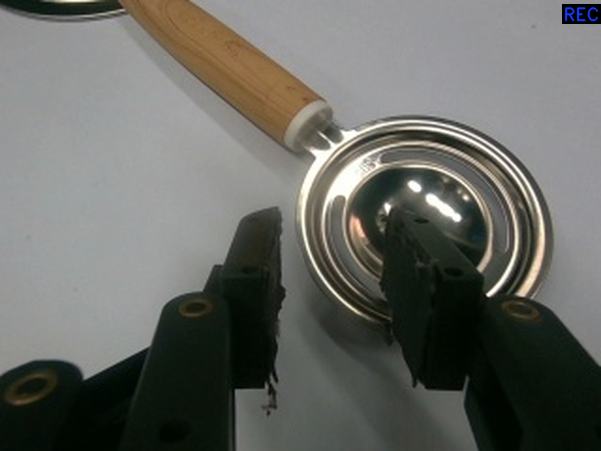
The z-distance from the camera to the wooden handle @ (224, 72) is 6 inches.
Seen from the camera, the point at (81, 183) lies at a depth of 6 inches.
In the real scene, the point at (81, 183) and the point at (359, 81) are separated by 4 inches, point to point.
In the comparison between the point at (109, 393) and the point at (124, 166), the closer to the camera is the point at (109, 393).
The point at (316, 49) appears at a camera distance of 7 inches.
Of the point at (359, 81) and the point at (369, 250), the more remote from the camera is the point at (359, 81).
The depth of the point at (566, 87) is 6 inches.
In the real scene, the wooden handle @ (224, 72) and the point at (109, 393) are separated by 4 inches, point to point.
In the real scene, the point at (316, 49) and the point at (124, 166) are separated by 4 inches, point to point.
